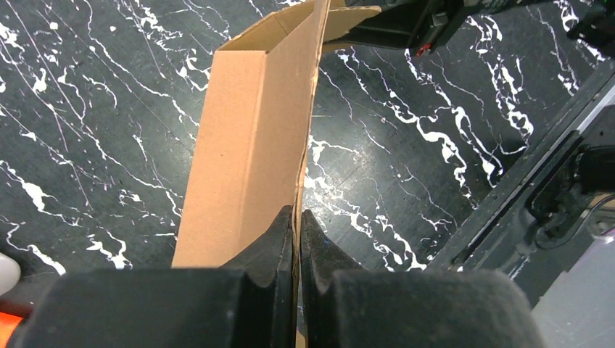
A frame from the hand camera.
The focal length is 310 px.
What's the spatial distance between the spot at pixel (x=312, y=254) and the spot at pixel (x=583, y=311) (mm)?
about 532 millimeters

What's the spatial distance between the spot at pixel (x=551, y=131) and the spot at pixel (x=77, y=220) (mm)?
about 563 millimeters

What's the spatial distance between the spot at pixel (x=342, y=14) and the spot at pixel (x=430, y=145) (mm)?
about 202 millimeters

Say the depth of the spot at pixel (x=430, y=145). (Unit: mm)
about 371 millimeters

